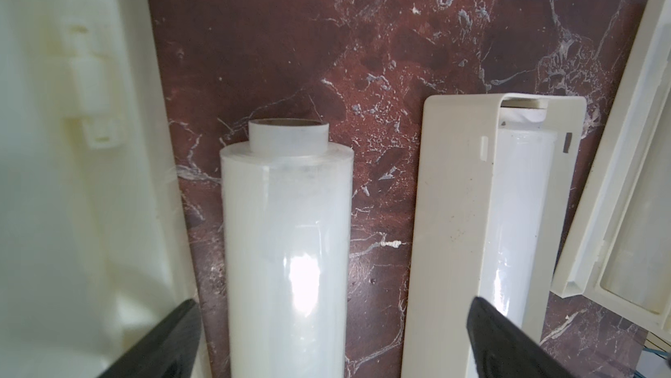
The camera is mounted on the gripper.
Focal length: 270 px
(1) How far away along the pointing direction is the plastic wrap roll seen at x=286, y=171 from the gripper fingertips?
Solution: 1.5 inches forward.
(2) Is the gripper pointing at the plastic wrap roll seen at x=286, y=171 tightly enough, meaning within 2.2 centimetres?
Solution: nope
